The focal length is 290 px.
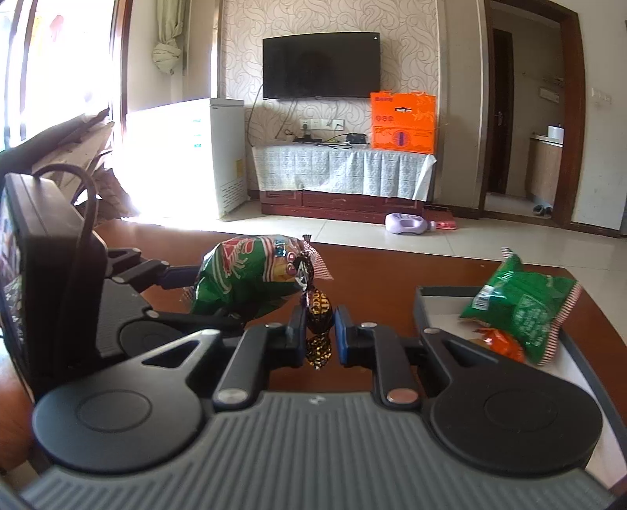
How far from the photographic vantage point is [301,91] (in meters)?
2.007

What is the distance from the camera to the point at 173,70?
2.067 meters

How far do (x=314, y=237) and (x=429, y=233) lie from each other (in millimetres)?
743

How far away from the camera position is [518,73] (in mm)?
2457

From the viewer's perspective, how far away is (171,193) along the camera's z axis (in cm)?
194.4

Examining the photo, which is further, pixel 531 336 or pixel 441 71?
pixel 441 71

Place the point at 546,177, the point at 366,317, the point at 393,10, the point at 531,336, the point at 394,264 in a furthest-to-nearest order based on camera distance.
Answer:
1. the point at 546,177
2. the point at 393,10
3. the point at 394,264
4. the point at 366,317
5. the point at 531,336

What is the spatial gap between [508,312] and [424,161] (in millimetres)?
1571

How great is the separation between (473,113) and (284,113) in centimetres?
148.4

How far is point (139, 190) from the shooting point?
1993 mm

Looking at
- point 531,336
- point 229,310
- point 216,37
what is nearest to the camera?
point 229,310

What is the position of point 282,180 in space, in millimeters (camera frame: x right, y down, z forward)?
(-259, -394, 1978)

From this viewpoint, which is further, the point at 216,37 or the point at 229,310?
the point at 216,37

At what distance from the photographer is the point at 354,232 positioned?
1813mm

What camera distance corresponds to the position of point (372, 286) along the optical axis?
0.419 metres

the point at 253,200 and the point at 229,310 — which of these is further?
the point at 253,200

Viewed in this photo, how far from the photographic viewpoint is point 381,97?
5.248 ft

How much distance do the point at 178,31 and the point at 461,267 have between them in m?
2.797

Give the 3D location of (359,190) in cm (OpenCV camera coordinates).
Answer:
(26.2, -30.9, 187.8)

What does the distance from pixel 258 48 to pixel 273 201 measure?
4.294 ft

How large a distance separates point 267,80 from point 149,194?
4.218ft

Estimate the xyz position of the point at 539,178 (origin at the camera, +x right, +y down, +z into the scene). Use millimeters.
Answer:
(2480, -667, 2541)

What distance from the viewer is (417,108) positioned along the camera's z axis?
61.19 inches
